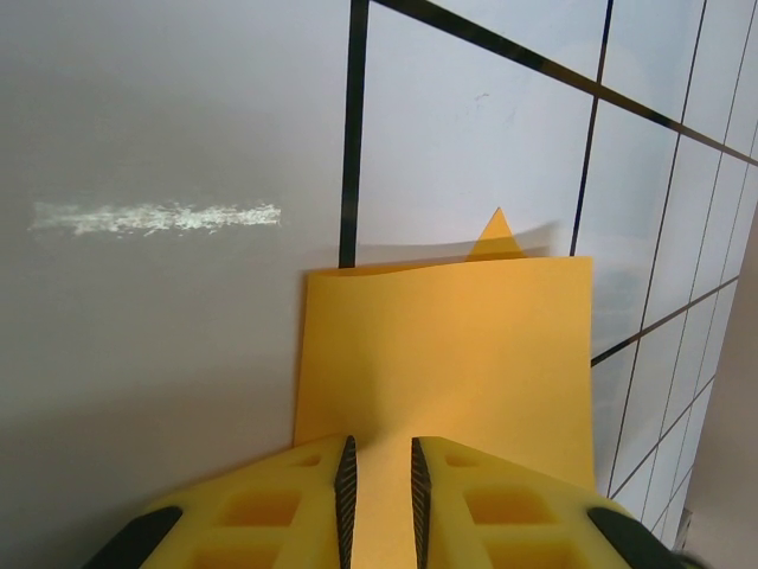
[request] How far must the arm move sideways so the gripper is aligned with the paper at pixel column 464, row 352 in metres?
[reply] 0.020 right
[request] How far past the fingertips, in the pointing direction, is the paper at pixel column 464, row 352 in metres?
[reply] 0.027
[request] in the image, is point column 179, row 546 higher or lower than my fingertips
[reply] lower
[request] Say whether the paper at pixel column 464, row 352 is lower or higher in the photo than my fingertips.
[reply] higher
